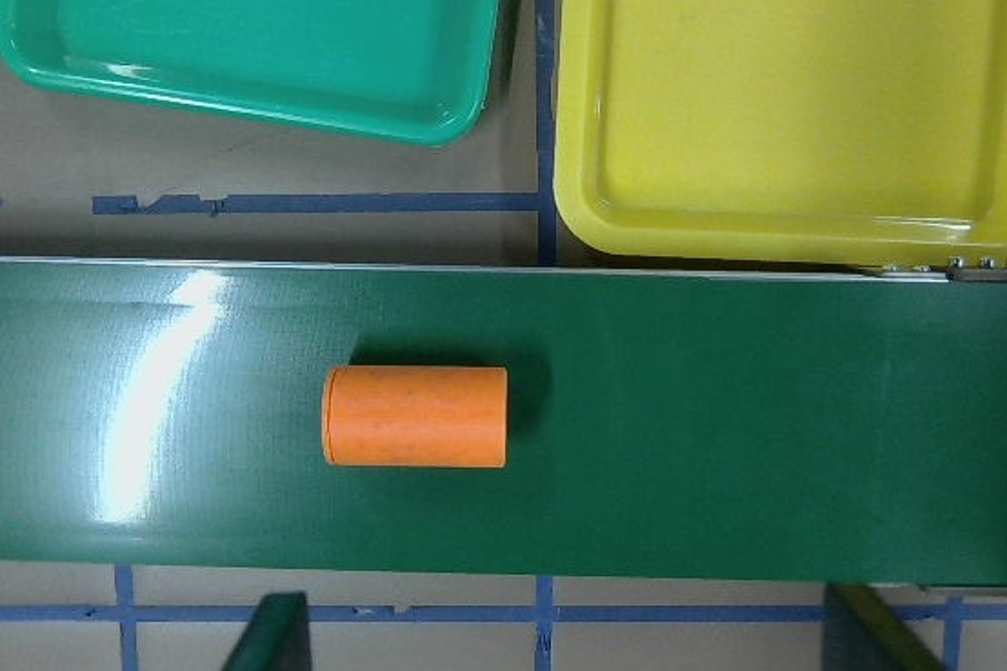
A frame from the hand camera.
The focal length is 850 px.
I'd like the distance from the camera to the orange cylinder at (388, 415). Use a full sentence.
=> Along the camera's viewing axis, the orange cylinder at (388, 415) is 36.9 cm out.
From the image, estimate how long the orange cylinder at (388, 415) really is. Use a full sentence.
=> Measured end to end, the orange cylinder at (388, 415) is approximately 8.0 cm.
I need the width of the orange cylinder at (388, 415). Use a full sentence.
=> The real width of the orange cylinder at (388, 415) is roughly 4.3 cm.
